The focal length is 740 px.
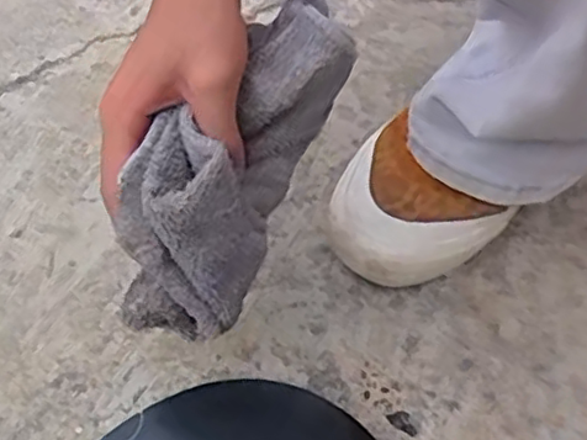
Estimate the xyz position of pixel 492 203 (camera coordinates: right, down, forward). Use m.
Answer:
(0.125, -0.011, 0.484)

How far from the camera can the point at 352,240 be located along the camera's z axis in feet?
1.535

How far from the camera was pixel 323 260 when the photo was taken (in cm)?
50.0

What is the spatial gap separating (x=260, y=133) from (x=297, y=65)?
0.040 meters

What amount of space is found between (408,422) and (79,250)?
0.782 ft

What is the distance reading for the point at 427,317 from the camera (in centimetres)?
47.4

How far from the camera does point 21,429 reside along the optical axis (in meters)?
0.418

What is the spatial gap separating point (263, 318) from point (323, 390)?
0.191ft

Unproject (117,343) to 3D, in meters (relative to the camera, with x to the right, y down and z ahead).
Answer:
(-0.109, 0.075, 0.453)

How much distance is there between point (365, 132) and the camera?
1.916 ft

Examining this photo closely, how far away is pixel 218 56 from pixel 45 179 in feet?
0.789

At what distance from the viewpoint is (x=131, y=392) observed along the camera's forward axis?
1.427ft

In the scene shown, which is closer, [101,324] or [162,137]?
[162,137]

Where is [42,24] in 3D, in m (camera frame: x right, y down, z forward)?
(-0.233, -0.182, 0.654)

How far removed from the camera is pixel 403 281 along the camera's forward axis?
475 mm

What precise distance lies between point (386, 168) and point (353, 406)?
6.11 inches

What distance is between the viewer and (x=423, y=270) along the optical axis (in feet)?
1.560

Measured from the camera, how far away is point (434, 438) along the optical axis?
0.424 metres

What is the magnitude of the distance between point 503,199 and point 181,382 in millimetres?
228
